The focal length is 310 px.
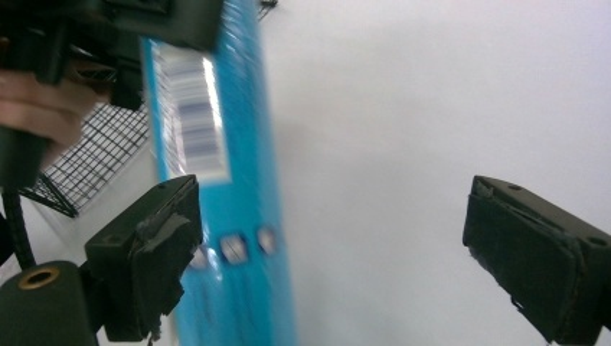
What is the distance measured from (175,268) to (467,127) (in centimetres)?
25.2

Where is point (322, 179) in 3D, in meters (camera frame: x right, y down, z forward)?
(0.015, 0.006, 0.271)

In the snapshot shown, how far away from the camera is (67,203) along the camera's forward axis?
34.8cm

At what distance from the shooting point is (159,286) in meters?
0.07

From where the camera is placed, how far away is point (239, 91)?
15.2cm

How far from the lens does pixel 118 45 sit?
187 mm

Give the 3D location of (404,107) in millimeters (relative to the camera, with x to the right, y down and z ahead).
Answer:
(90, -59, 285)

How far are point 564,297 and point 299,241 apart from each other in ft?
0.65

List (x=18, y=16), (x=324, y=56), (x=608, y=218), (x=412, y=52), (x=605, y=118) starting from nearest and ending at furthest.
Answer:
(x=18, y=16) < (x=608, y=218) < (x=605, y=118) < (x=412, y=52) < (x=324, y=56)

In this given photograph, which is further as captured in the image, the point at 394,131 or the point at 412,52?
the point at 412,52

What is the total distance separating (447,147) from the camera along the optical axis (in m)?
0.25

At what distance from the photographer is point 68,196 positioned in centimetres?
35.2

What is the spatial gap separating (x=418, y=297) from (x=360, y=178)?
100 millimetres

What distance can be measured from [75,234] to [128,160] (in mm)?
93

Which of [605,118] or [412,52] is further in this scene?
[412,52]

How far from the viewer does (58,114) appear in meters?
0.19

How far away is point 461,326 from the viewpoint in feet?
0.62

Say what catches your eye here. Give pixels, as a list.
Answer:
- tube [232, 216]
